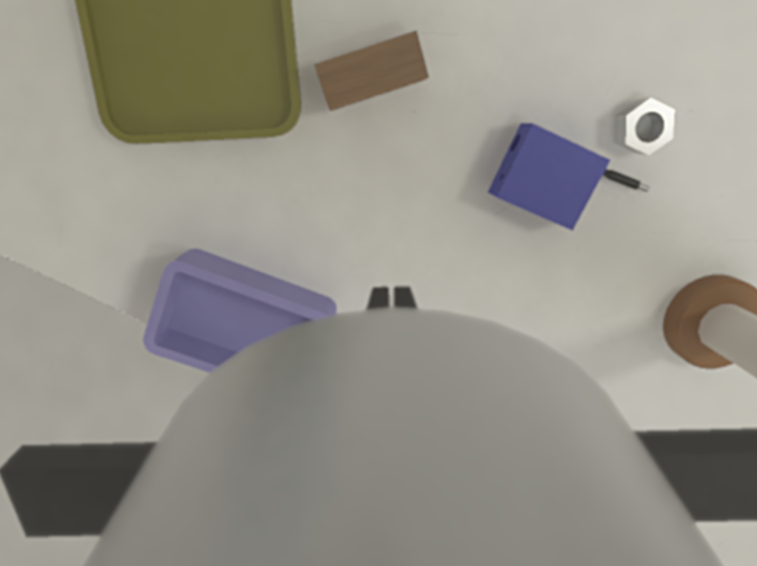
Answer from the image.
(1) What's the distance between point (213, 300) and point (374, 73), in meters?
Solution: Approx. 0.23 m
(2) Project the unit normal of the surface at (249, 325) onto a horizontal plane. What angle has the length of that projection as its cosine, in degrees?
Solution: Approx. 90 deg
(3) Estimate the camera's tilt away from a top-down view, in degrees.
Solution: Approx. 18 deg
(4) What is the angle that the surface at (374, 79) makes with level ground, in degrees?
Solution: Approx. 0 deg
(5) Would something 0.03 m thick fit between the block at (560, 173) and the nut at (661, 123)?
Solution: No
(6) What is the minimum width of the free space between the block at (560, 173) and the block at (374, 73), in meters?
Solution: Approx. 0.09 m
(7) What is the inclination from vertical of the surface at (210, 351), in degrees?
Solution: Approx. 1 deg
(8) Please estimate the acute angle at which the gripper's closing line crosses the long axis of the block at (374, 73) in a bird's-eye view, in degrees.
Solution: Approx. 16 deg
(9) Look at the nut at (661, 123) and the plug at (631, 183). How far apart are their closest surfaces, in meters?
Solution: Approx. 0.02 m
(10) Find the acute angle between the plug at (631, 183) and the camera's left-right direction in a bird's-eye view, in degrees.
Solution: Approx. 20 deg
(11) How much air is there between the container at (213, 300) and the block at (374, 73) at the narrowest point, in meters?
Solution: Approx. 0.15 m
